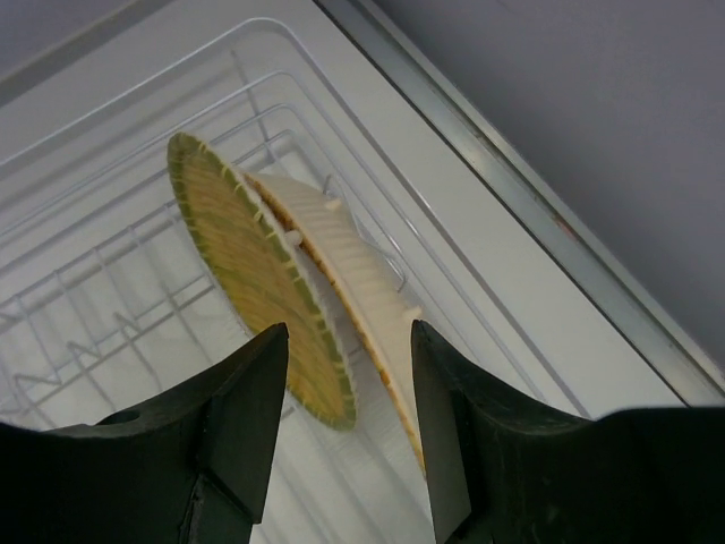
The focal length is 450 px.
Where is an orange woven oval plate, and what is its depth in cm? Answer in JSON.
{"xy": [240, 240], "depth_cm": 25.7}
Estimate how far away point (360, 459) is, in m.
0.318
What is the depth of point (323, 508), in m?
0.309
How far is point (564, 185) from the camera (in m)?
0.378
